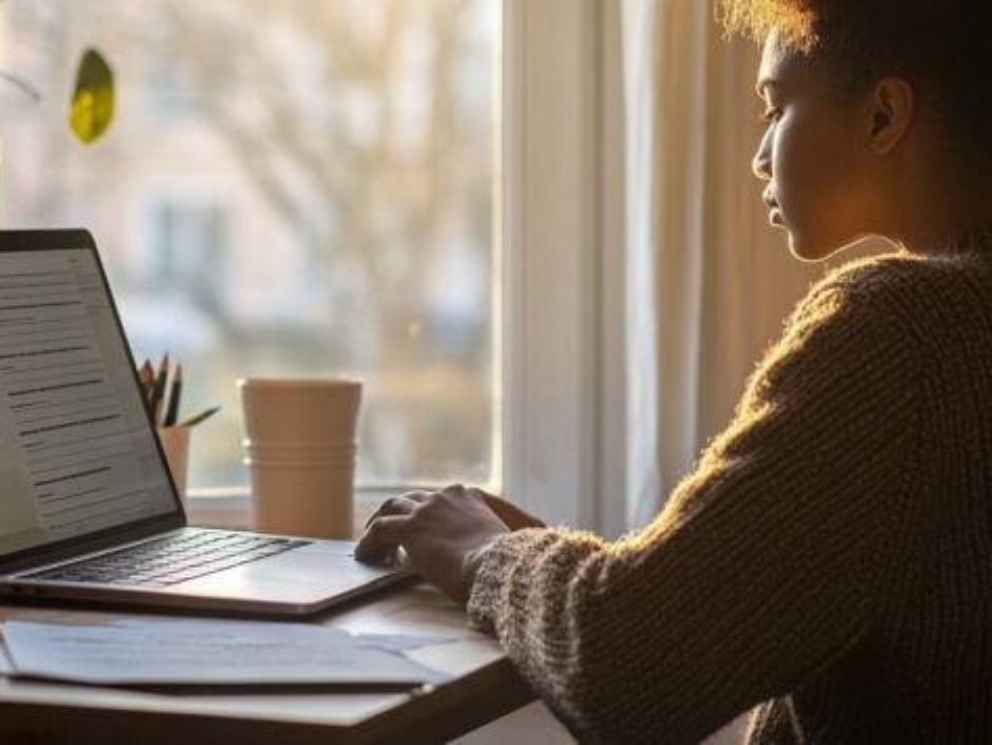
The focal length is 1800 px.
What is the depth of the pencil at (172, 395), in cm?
178.5
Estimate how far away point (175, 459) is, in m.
1.75
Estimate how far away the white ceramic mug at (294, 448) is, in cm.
162.6
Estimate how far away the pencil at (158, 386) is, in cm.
175.1
